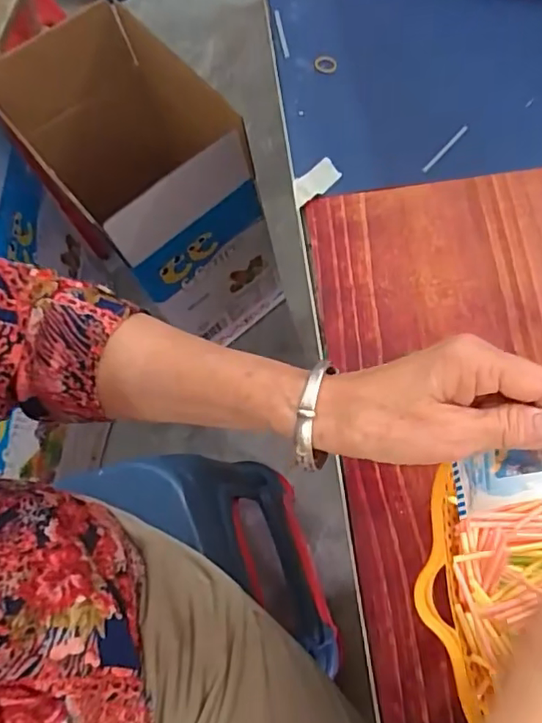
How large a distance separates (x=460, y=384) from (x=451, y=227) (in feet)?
0.816

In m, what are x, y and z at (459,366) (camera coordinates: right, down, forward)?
(0.090, 0.002, 0.250)

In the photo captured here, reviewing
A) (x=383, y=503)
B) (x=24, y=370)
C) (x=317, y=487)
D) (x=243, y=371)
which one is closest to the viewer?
(x=243, y=371)

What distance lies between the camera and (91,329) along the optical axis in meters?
0.328

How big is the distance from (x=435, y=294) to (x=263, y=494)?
46.9cm

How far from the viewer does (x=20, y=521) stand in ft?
1.266

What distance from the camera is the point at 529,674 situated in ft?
0.729

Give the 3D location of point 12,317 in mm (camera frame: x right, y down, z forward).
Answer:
(-134, -24, 326)

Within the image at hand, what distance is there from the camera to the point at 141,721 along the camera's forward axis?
0.362m

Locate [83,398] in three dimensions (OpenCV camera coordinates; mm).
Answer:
(-102, 21, 339)

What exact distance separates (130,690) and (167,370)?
8.08 inches

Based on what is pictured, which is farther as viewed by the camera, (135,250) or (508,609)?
(135,250)

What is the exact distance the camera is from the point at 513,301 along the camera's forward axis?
41.9cm

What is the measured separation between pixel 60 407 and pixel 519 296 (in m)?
0.338

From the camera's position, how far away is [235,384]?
29.5 centimetres

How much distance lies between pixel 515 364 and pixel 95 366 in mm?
223

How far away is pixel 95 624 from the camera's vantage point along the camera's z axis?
0.360 meters

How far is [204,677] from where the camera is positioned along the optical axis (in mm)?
392

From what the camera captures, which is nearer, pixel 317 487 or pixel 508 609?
pixel 508 609

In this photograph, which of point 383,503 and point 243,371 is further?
point 383,503

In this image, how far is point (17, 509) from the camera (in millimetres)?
393

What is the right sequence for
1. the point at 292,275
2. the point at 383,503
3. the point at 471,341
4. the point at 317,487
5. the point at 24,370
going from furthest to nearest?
the point at 292,275, the point at 317,487, the point at 383,503, the point at 24,370, the point at 471,341

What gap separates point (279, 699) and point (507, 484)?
248 millimetres
